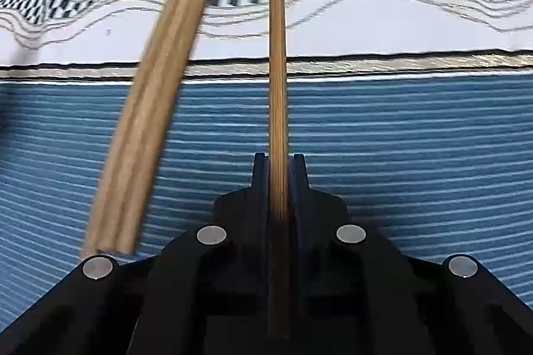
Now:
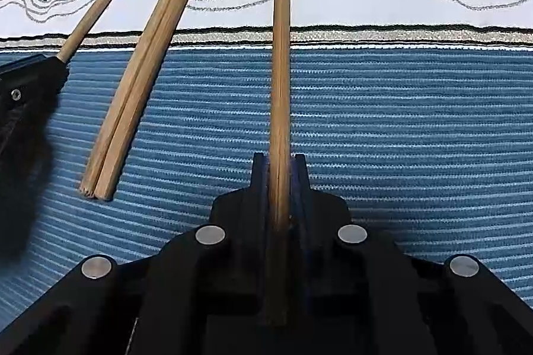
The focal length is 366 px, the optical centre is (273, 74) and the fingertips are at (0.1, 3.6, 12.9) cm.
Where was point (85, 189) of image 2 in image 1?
[102, 245]
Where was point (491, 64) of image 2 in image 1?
[522, 89]
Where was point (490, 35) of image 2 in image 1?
[520, 58]
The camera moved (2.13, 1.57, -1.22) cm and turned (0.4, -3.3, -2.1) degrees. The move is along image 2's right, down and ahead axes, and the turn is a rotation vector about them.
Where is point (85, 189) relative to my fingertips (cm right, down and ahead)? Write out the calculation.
In image 1: (102, 245)
Lens distortion: too large to triangulate
Depth ≈ 13.7 cm
Right of the camera ≈ -8.1 cm
Down from the camera ≈ 5.0 cm
From the fingertips = (right, down, depth) − fingertips = (-8.1, 5.0, 13.7) − (0.1, 3.6, 12.9) = (-8.2, 1.4, 0.8) cm
If I closed now, would that point be between the fingertips? no
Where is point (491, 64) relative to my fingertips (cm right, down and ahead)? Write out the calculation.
In image 1: (522, 89)
Lens distortion: too large to triangulate
Depth ≈ 13.6 cm
Right of the camera ≈ 9.2 cm
Down from the camera ≈ -0.4 cm
From the fingertips = (right, down, depth) − fingertips = (9.2, -0.4, 13.6) − (0.1, 3.6, 12.9) = (9.1, -4.0, 0.7) cm
If I closed now, would that point be between the fingertips? no
